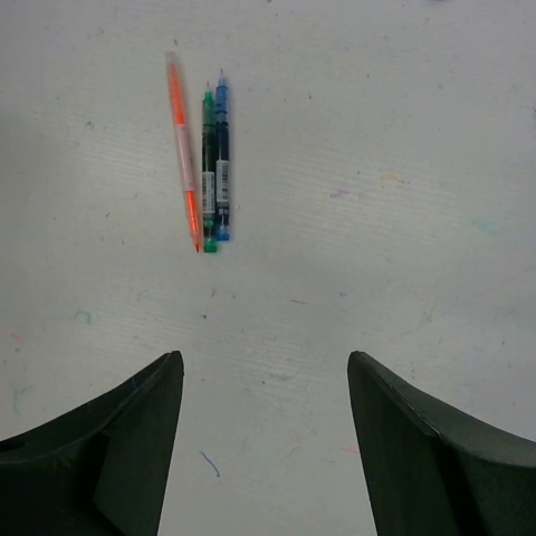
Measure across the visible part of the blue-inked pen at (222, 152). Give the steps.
Real size ≈ 12.3 cm
Endpoints: (222, 70), (222, 240)
Size in the image = 240 - 70 = 170 px
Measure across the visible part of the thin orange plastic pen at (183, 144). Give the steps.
Real size ≈ 14.7 cm
Endpoints: (170, 52), (198, 251)
Size in the image = sqrt((198 - 170)^2 + (251 - 52)^2) = 201 px
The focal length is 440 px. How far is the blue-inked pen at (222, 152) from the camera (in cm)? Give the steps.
Distance = focal length * real size / size in the image = 440 * 12.3 / 170 = 31.8 cm
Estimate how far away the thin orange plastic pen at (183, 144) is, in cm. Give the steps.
Distance = focal length * real size / size in the image = 440 * 14.7 / 201 = 32.2 cm
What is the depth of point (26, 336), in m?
0.351
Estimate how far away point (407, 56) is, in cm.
30.2
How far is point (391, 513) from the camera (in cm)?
9.6
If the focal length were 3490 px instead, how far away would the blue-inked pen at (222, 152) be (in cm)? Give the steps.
Distance = focal length * real size / size in the image = 3490 * 12.3 / 170 = 252.5 cm
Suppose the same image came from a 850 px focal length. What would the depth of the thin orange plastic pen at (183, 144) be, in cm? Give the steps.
Distance = focal length * real size / size in the image = 850 * 14.7 / 201 = 62.2 cm
